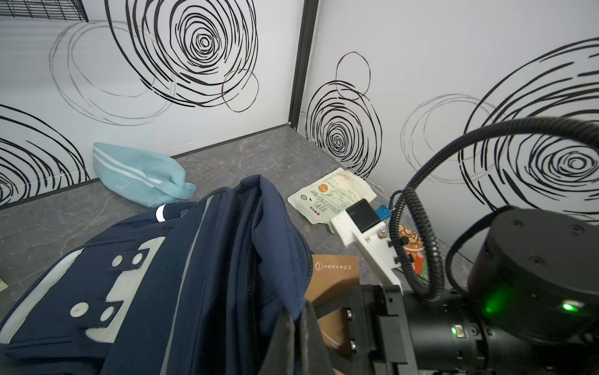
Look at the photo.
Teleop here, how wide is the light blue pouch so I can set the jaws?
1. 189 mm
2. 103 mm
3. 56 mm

2.

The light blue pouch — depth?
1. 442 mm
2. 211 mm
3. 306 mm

1.

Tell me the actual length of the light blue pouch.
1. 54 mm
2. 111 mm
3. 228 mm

3.

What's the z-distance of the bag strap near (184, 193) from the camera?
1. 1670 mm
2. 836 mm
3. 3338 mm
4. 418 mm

4.

